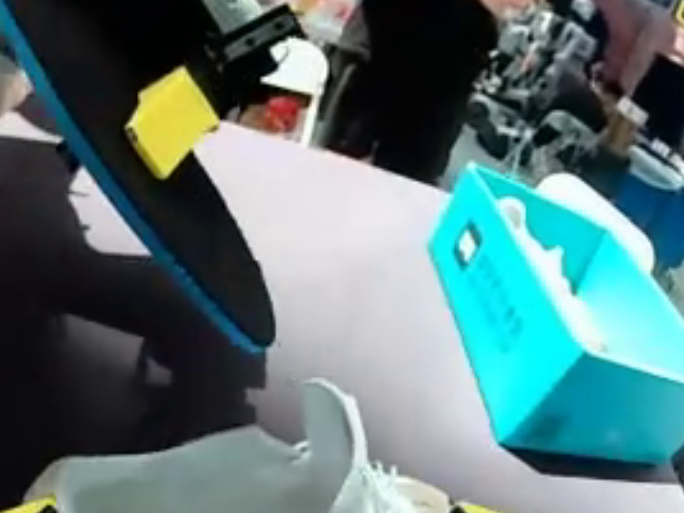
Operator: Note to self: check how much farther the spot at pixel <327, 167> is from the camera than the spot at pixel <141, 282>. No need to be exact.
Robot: 16 in
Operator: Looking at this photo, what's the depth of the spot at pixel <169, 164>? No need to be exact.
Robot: 7 in
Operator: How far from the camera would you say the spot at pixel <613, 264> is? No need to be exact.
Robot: 31 in
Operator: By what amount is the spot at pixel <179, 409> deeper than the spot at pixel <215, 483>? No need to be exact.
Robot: 5 in
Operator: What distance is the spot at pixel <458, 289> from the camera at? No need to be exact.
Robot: 26 in
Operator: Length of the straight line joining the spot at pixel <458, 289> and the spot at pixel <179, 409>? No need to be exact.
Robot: 16 in
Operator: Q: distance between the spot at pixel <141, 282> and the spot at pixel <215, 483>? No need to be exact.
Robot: 11 in
